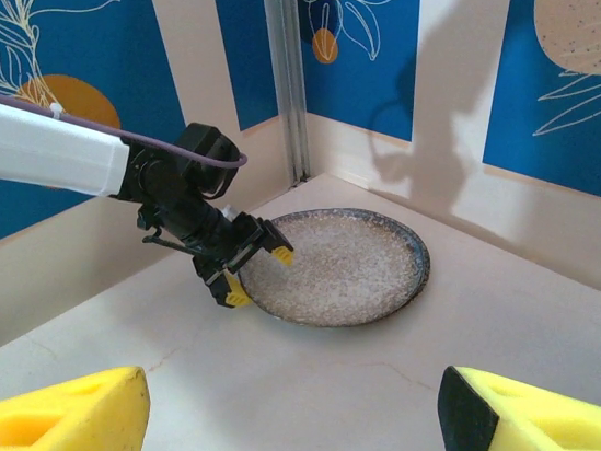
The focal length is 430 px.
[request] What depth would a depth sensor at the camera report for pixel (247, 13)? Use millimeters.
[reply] approximately 743 mm
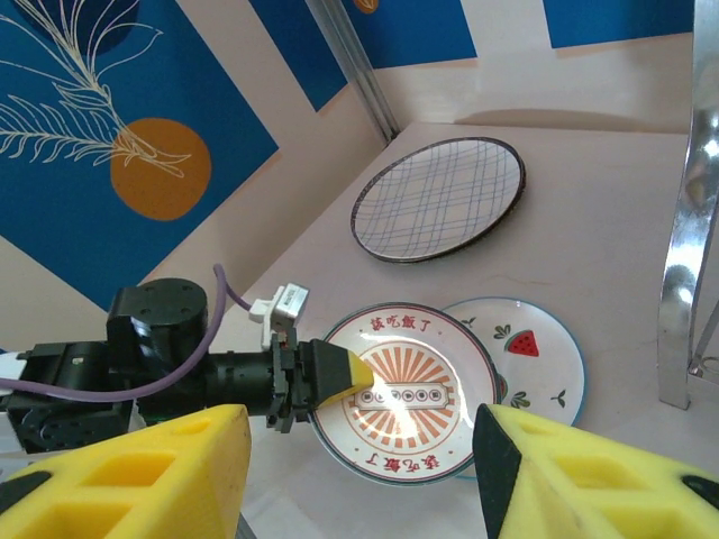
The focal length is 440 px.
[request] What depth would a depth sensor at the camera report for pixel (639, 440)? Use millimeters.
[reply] approximately 368 mm
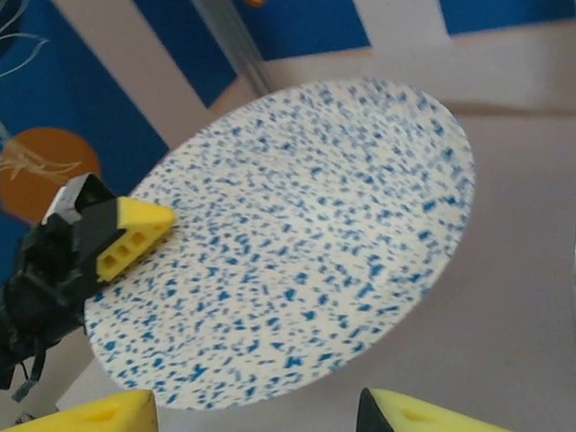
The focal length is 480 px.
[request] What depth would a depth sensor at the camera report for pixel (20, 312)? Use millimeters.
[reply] approximately 309 mm
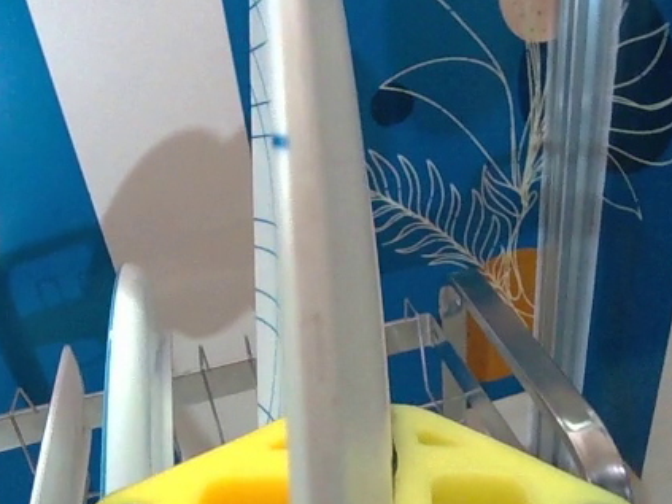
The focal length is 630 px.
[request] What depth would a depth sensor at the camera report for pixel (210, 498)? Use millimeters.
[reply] approximately 70 mm
